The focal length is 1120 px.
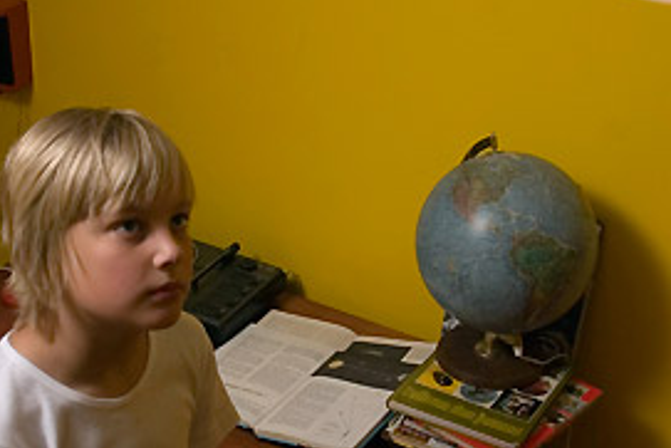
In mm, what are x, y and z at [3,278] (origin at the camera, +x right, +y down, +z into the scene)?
(-769, 126, 2533)

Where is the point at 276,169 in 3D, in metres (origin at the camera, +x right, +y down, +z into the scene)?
(-0.13, -0.12, 2.46)

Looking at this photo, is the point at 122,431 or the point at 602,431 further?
the point at 602,431

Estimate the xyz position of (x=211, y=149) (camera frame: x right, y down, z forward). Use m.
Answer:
(-0.28, -0.17, 2.51)

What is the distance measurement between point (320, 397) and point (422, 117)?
0.59 m

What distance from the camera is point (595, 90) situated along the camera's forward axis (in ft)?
6.79

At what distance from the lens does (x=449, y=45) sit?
7.09ft

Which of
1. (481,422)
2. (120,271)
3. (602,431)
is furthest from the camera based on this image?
(602,431)

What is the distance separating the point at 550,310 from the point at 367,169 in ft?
1.87

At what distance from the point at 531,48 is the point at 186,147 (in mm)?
839

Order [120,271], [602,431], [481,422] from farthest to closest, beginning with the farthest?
1. [602,431]
2. [481,422]
3. [120,271]

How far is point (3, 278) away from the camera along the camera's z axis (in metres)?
2.53

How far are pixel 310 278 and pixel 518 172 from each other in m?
0.73

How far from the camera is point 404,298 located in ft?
7.96

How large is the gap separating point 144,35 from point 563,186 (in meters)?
1.03

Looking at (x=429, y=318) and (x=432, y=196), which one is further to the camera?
(x=429, y=318)

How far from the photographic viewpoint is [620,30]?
2.01 m

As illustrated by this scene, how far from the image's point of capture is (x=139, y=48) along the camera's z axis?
8.17ft

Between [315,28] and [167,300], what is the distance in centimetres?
117

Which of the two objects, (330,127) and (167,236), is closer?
(167,236)

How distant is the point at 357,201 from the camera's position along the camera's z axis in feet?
7.85

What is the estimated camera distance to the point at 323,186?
2419 millimetres

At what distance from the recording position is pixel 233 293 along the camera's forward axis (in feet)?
7.83
